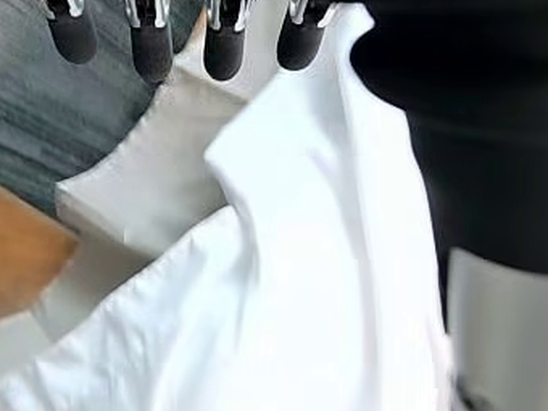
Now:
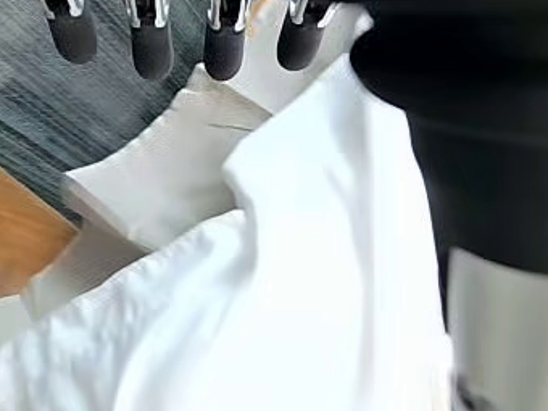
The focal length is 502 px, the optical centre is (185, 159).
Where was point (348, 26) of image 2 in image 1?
hidden
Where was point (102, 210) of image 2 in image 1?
[96, 218]
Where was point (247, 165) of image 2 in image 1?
[232, 159]
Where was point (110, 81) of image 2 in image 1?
[102, 85]
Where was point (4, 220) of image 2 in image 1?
[7, 237]
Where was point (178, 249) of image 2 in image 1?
[169, 249]
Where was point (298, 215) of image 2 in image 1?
[284, 200]
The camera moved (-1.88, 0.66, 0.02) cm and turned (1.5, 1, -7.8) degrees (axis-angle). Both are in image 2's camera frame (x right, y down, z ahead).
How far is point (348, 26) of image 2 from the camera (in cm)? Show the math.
Match in image 1: hidden, so can't triangulate
Estimated depth: about 39.3 cm
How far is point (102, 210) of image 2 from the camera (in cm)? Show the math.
Match in image 1: (96, 218)
Lens distortion: small
With the camera's turn undone = (96, 218) rotated by (-1.5, -1, 7.8) degrees = (79, 218)
Disparity in x = 79 - 102 = -23 px
Pixels from centre = 79 - 185 = -106 px
Depth = (focal length * move right - pixels from centre * move ahead) / disparity = (502 * (-1.88) - (-106) * 0.02) / (-23) = (-943.76 - (-2.12)) / (-23) = -941.64 / (-23) = 40.9 cm
